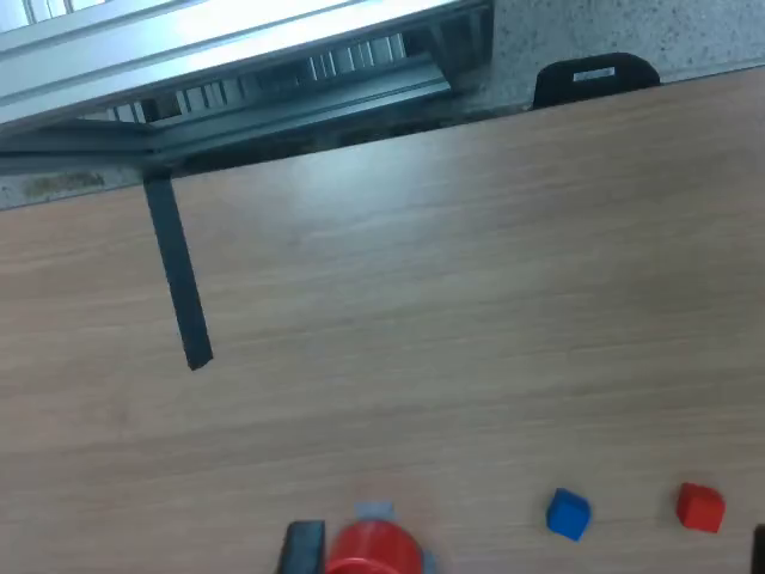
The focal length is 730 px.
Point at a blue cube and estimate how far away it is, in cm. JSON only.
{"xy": [569, 513], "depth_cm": 56.3}
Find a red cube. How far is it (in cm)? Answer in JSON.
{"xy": [699, 502], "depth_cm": 54.9}
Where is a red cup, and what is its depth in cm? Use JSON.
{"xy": [373, 547], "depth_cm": 57.0}
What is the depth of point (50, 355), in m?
0.633
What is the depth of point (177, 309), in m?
0.607
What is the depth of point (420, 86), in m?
1.152
